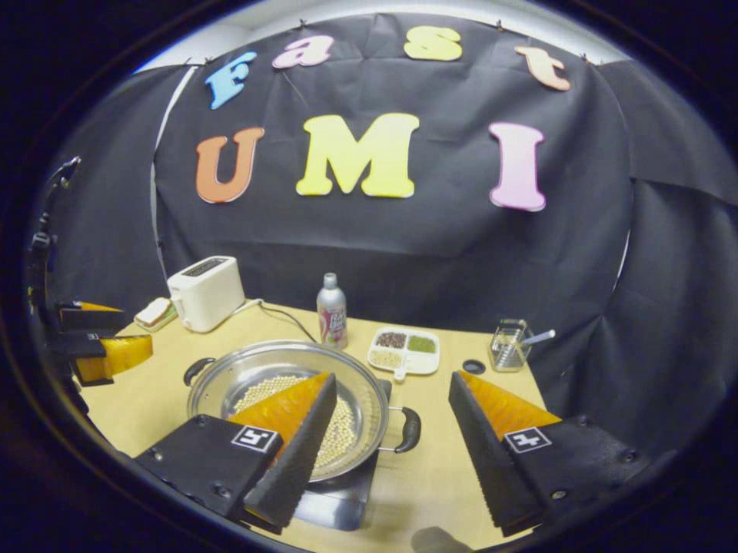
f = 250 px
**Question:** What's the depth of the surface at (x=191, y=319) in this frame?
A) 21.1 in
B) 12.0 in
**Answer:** A)

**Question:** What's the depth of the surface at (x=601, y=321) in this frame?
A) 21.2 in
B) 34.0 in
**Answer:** A)

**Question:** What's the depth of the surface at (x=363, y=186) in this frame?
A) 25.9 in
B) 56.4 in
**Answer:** A)

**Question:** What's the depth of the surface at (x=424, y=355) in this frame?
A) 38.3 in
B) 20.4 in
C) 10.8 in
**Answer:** B)

